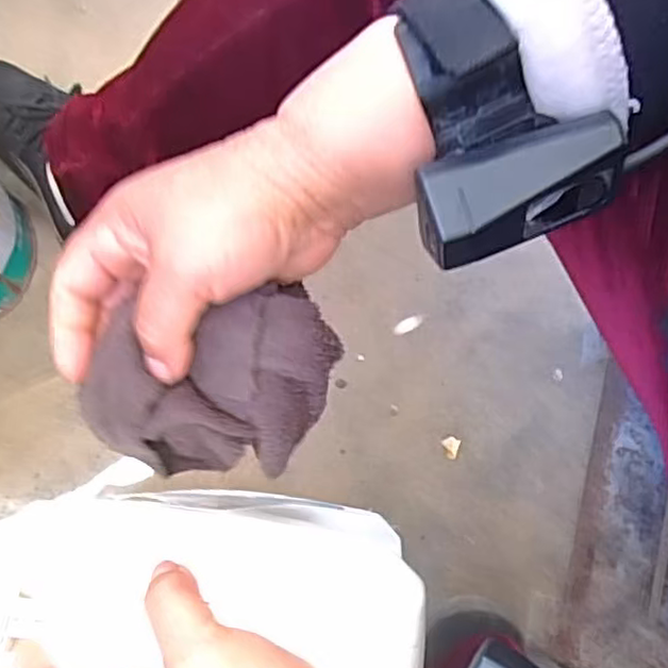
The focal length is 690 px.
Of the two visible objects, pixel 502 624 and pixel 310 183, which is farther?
pixel 502 624

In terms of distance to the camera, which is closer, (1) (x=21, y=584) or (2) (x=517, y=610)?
(1) (x=21, y=584)

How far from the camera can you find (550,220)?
25.3 cm

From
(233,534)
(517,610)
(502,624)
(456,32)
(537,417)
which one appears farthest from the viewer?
(537,417)

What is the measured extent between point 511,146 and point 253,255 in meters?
0.096

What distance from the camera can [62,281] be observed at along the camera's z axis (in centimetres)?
28.3

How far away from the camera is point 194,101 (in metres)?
0.423

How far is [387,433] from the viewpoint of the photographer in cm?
56.0

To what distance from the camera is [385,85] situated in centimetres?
25.6

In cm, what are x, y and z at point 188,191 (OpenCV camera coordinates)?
(-5.2, -4.9, 25.2)

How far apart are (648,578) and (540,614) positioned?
99mm

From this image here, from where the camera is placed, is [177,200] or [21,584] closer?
[177,200]

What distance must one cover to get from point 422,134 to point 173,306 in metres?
0.107

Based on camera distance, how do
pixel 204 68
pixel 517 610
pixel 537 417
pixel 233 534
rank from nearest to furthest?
pixel 233 534 → pixel 204 68 → pixel 517 610 → pixel 537 417

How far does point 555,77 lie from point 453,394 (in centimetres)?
35.1

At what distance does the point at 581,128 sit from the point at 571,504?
0.373 meters

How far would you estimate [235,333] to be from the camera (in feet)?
0.894

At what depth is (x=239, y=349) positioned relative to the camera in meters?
0.273

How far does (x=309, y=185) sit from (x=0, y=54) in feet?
1.851

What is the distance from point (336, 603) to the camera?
283 millimetres

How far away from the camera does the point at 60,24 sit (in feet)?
2.254

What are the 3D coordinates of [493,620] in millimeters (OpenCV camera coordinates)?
(112, 202, 468)

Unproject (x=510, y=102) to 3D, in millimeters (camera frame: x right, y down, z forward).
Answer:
(61, -79, 258)
